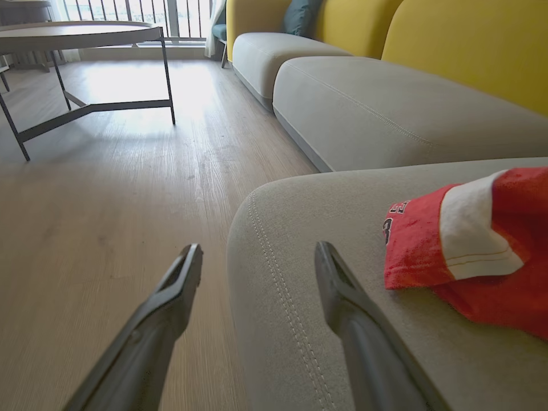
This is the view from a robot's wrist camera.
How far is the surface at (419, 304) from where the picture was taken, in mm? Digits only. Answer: 234
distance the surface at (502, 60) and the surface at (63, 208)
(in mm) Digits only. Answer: 1488
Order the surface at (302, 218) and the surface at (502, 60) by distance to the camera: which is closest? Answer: surface at (302, 218)
